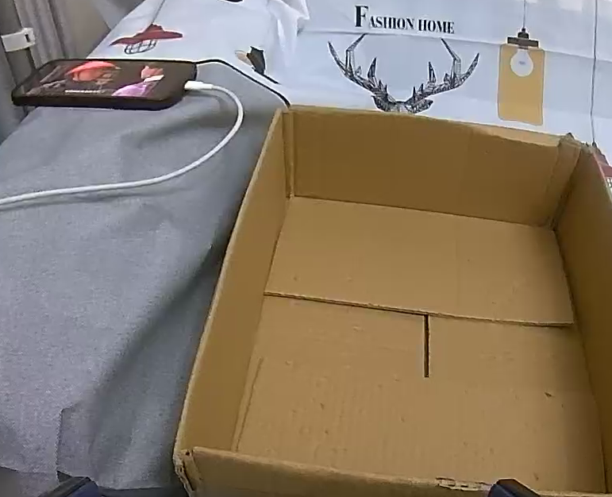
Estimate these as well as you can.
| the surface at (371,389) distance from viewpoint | 0.42 m |
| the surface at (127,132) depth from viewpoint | 0.42 m |
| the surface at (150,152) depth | 0.42 m |
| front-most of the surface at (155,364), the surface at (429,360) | The surface at (155,364) |
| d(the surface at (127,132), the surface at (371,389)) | 0.26 m |
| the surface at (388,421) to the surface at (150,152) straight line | 0.26 m |
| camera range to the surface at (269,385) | 0.42 m |
